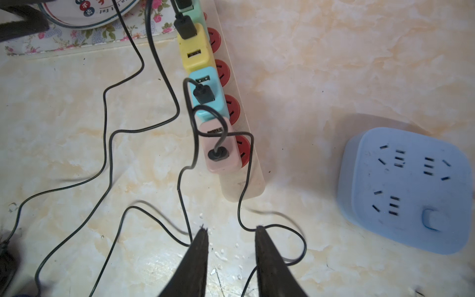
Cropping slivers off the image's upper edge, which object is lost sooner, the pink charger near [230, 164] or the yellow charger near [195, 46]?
the yellow charger

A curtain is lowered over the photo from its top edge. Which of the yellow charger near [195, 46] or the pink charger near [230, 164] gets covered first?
the yellow charger

